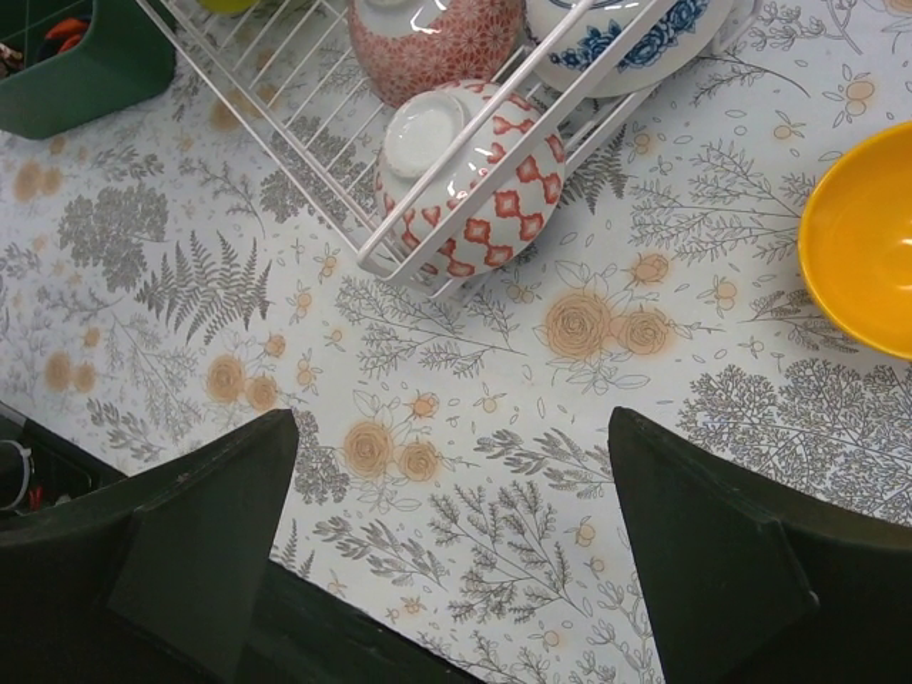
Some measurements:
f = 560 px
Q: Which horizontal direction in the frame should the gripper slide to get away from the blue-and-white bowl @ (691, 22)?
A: left
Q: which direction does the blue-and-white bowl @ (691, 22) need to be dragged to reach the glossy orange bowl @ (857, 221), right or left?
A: right
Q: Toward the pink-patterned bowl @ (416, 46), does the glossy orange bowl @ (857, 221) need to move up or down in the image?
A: up
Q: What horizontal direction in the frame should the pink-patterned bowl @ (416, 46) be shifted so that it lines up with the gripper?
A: right
